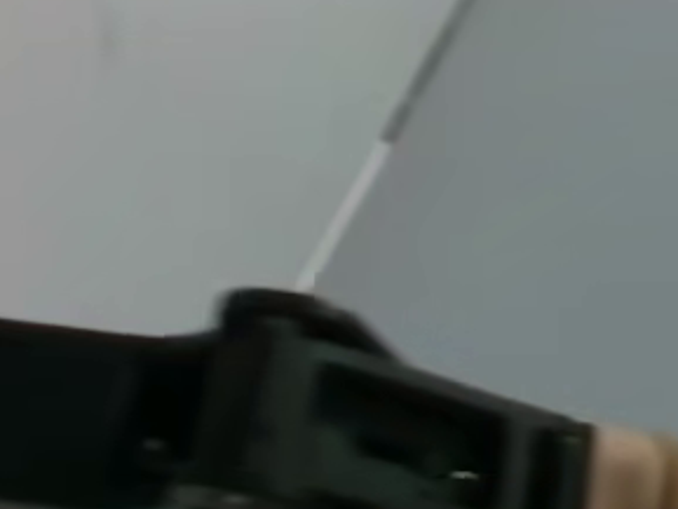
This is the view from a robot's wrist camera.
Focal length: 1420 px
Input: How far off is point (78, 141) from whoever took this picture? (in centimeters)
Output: Estimated at 75.8 cm.
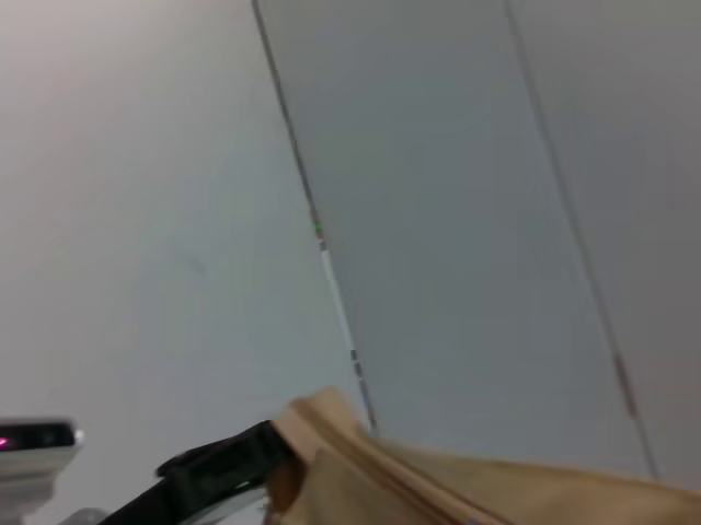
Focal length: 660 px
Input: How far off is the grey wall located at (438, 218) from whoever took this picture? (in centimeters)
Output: Estimated at 67.2 cm.
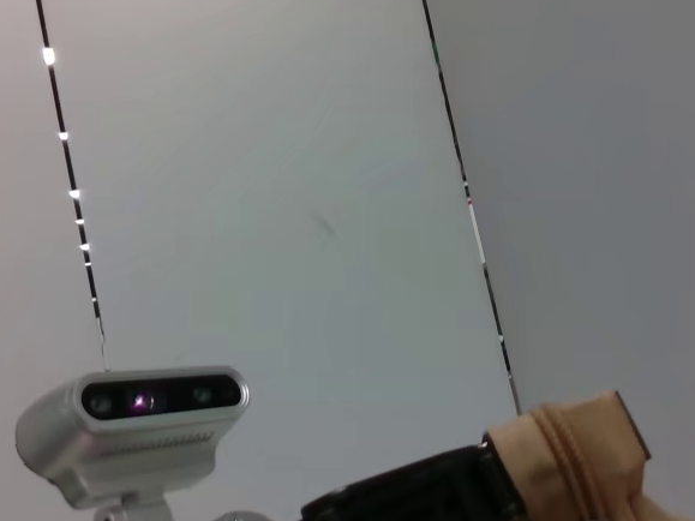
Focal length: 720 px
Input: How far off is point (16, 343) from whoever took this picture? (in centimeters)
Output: Estimated at 69.8 cm.
